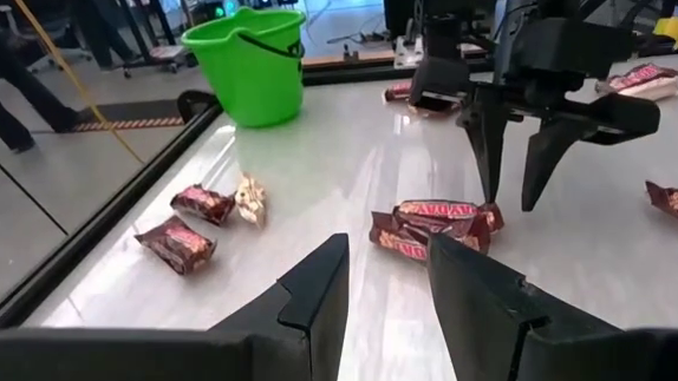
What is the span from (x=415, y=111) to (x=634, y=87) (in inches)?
10.42

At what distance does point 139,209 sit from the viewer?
0.433 metres

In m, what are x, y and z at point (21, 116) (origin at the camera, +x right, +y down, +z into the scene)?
(-2.761, -0.649, 3.437)

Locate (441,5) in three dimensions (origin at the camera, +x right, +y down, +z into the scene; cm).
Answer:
(15.5, -28.1, 57.2)

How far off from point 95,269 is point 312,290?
366 millimetres

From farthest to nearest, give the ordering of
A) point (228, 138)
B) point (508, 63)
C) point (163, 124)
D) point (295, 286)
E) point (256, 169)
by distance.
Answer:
point (163, 124), point (228, 138), point (256, 169), point (508, 63), point (295, 286)

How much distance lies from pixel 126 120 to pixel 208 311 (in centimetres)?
316.6

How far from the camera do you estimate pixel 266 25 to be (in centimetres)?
56.0

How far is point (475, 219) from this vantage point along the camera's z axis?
0.925 feet

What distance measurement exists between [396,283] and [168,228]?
220mm

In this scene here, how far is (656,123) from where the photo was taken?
27.3 centimetres

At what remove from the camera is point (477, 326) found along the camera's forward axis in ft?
0.242

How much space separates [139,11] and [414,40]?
4185 mm

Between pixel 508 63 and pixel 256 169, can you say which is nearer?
pixel 508 63

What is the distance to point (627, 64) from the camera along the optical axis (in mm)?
535

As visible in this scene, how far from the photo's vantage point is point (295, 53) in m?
0.500

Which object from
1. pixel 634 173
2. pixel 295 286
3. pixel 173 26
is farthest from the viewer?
pixel 173 26

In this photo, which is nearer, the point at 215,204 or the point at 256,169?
the point at 215,204

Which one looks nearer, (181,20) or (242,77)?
(242,77)

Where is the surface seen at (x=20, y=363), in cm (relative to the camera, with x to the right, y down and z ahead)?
(-2.9, 1.6, 3.6)

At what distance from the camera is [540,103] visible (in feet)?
0.940

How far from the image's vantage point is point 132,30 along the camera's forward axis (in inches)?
153.43

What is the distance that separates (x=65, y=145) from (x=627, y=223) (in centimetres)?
333.4
